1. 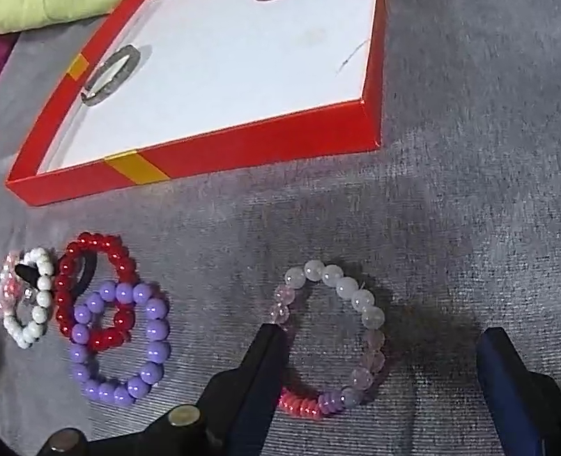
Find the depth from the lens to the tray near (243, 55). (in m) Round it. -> 0.26 m
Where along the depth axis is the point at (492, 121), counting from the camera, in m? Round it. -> 0.17 m
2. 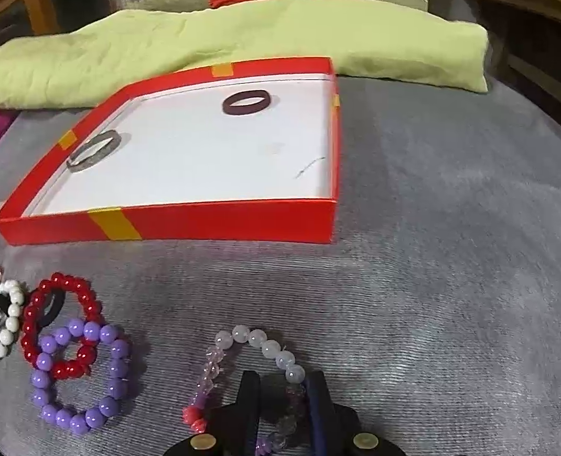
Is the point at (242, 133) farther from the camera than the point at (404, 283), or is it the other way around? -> The point at (242, 133)
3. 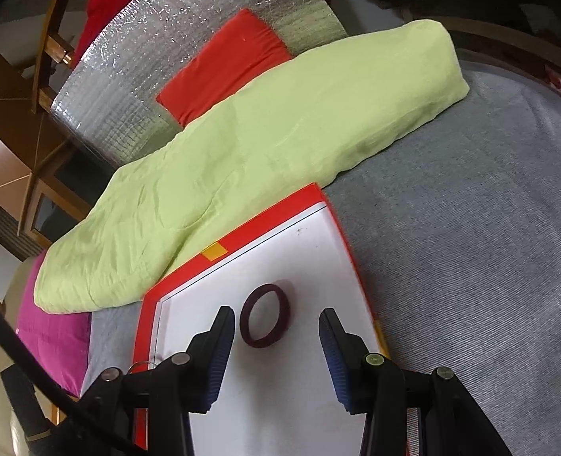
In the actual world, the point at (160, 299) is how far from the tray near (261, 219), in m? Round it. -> 0.19 m
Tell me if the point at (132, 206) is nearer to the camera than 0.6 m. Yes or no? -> Yes
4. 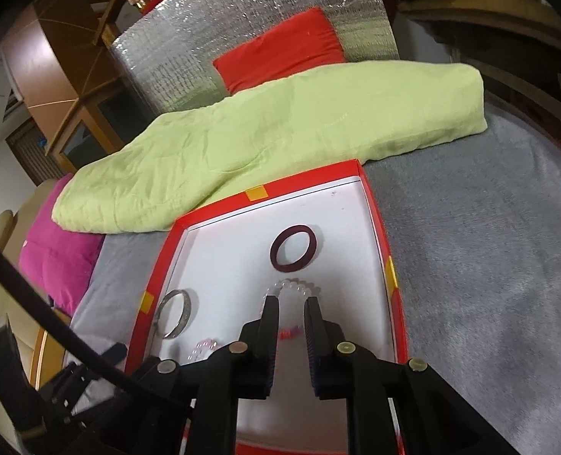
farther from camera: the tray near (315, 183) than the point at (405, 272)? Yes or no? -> Yes
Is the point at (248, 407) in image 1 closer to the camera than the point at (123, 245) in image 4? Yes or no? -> Yes
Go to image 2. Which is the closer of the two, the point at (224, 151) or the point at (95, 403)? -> The point at (95, 403)
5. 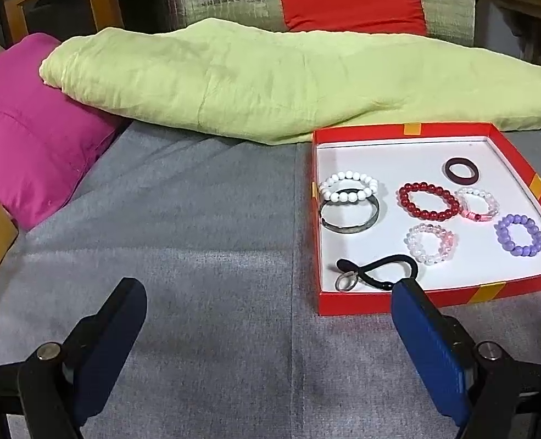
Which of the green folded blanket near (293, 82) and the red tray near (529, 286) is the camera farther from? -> The green folded blanket
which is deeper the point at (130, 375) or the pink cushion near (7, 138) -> The pink cushion near (7, 138)
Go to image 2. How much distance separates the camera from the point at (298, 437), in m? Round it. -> 0.10 m
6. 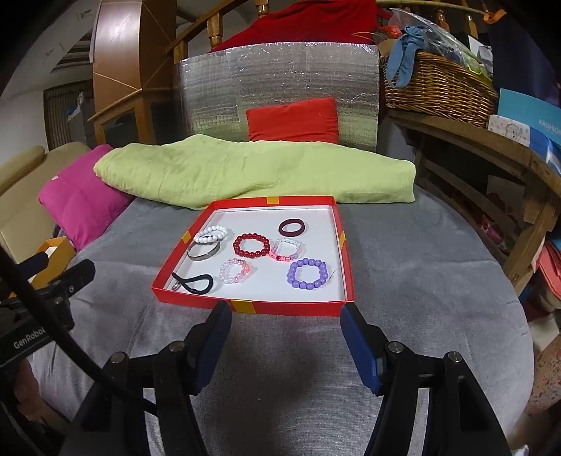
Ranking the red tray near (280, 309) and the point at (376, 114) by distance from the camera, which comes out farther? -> The point at (376, 114)
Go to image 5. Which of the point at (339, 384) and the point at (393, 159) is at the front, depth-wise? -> The point at (339, 384)
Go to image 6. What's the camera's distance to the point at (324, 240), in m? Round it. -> 0.36 m
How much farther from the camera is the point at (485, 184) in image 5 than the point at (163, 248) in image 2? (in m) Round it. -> 0.16 m
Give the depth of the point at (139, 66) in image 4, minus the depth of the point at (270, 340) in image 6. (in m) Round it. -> 0.42 m
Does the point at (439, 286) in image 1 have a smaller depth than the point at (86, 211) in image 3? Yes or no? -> Yes
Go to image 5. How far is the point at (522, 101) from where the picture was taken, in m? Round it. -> 0.40 m
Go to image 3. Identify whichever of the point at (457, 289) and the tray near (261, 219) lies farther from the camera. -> The tray near (261, 219)
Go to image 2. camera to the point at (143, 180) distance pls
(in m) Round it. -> 0.23 m
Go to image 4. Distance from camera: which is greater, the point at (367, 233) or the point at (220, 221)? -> The point at (220, 221)
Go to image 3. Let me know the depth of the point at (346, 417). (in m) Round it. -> 0.11 m
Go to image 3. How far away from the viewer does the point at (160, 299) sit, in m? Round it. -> 0.30 m
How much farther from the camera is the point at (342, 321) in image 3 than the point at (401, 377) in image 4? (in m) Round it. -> 0.09 m
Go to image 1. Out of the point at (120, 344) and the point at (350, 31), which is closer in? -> The point at (120, 344)
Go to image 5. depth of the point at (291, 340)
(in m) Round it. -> 0.25 m
